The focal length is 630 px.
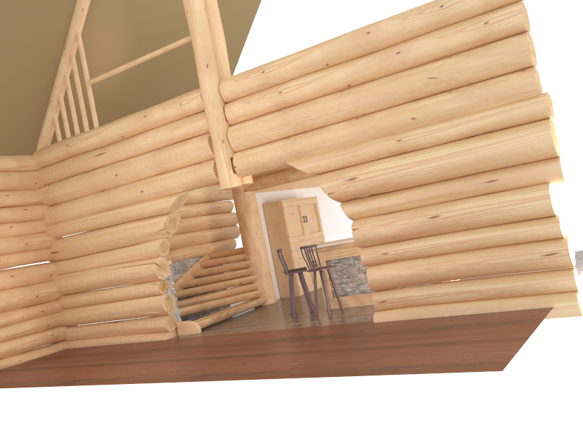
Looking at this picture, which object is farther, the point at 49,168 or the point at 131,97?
the point at 131,97

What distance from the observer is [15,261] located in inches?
515

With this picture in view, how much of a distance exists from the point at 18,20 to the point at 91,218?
4.10 meters

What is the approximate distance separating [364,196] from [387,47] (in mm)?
2292

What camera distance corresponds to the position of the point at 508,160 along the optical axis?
8.67 meters

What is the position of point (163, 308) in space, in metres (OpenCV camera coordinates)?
(-2.50, 1.76, 12.14)

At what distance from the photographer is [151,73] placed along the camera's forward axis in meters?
15.6

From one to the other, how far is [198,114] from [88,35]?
154 inches

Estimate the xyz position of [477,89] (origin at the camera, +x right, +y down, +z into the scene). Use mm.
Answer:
(2562, -1775, 8809)

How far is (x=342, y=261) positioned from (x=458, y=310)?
331 cm

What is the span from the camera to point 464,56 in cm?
889

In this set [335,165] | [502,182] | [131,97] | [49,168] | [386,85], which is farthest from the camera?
[131,97]

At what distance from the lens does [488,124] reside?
878cm

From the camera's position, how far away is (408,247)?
949 centimetres

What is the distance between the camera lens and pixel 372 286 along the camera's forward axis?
9840mm

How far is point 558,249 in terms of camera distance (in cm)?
840

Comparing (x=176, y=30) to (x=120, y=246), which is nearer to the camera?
(x=120, y=246)

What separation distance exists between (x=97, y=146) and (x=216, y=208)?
405 cm

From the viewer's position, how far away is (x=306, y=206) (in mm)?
16493

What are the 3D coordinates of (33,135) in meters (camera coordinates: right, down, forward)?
(-5.67, -1.83, 13.64)

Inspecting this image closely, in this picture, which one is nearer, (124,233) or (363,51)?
(363,51)

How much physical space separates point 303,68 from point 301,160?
1476 millimetres

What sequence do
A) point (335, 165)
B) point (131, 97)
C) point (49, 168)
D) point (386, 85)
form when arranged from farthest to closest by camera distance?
point (131, 97) → point (49, 168) → point (335, 165) → point (386, 85)
